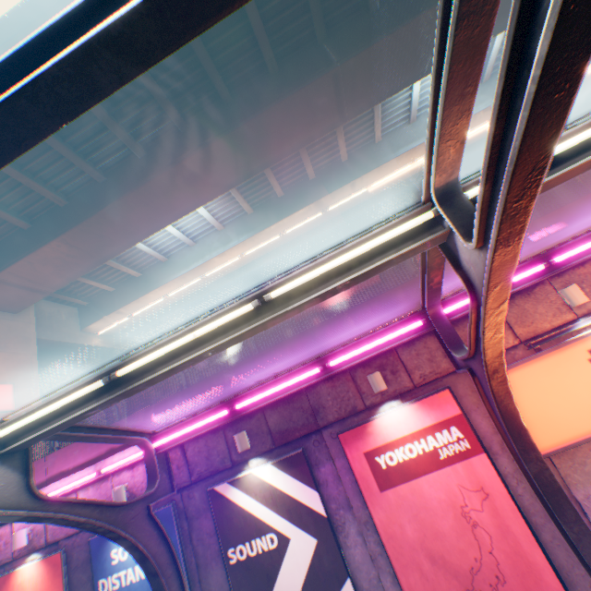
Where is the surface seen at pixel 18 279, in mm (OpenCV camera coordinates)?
(-10711, -624, 11406)

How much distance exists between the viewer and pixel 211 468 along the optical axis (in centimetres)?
747

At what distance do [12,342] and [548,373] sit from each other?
714 inches

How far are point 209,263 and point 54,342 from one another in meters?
8.51

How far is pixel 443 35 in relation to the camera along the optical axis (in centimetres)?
200

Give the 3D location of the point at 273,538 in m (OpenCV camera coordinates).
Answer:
(-0.48, 5.40, 6.56)

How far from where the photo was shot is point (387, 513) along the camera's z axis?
20.0 feet

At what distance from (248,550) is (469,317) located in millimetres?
6949

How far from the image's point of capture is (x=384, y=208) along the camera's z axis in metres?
30.4

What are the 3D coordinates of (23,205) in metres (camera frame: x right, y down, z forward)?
(-9.85, -3.26, 10.70)

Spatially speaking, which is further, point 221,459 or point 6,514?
point 221,459

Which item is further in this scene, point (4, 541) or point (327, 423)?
point (4, 541)

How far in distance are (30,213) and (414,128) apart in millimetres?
16416

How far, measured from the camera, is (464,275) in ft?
11.7

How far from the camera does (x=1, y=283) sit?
1126cm

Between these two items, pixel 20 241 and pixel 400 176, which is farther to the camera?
pixel 400 176

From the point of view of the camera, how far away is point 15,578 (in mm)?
8055

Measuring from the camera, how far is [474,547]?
558 centimetres

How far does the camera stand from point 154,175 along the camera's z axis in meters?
9.96

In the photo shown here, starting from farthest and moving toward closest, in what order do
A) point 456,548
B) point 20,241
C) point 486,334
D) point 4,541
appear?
point 20,241, point 4,541, point 456,548, point 486,334

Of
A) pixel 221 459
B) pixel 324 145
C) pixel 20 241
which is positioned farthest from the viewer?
pixel 324 145

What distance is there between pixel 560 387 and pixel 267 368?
626 centimetres

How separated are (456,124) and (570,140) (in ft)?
5.29
